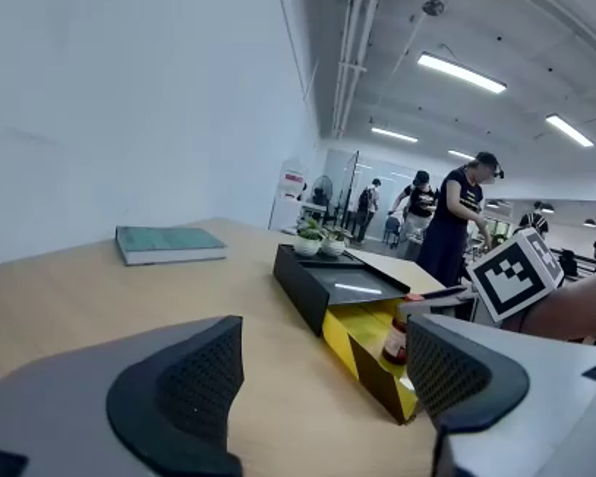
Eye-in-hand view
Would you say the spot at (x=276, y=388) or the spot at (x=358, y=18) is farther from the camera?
The spot at (x=358, y=18).

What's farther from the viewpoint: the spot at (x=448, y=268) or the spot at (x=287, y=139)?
The spot at (x=287, y=139).

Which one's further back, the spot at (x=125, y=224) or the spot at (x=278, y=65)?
The spot at (x=278, y=65).

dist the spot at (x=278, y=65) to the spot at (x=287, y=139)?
0.95 metres.

